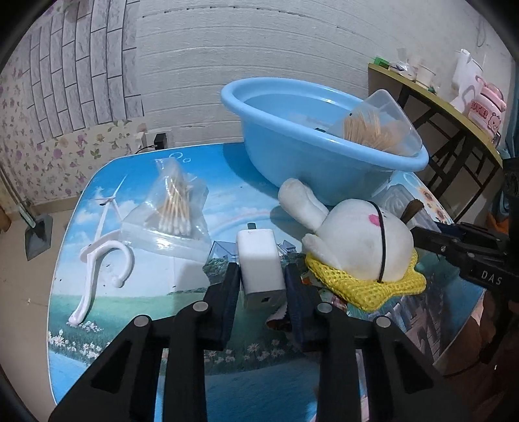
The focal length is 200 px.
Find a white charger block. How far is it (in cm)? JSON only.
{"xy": [261, 266], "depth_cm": 11.5}
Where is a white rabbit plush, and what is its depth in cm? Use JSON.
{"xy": [357, 240], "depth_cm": 11.3}
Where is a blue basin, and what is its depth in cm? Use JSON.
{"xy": [292, 162], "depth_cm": 16.6}
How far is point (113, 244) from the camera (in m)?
0.139
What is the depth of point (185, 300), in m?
0.132
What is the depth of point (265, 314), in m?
0.132
